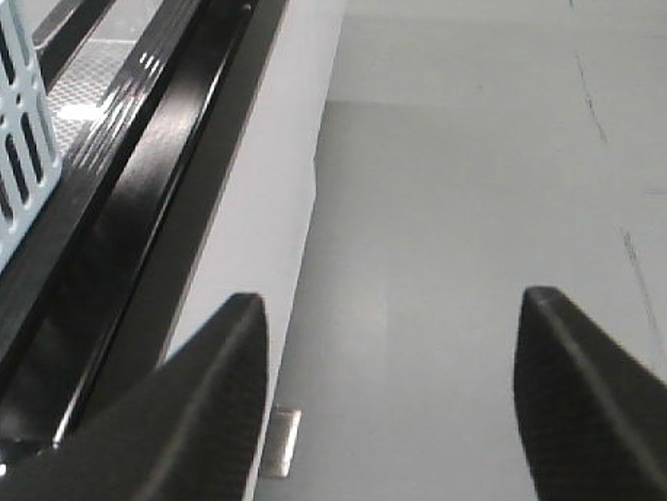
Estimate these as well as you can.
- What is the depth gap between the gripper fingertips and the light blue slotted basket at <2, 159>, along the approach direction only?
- The light blue slotted basket at <2, 159> is 21.9 cm ahead.
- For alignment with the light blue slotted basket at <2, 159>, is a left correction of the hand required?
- Yes.
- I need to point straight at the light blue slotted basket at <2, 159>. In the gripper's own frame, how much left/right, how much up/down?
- The in-plane displacement from the gripper axis to the light blue slotted basket at <2, 159> amounts to 18.1 cm to the left and 5.4 cm down.
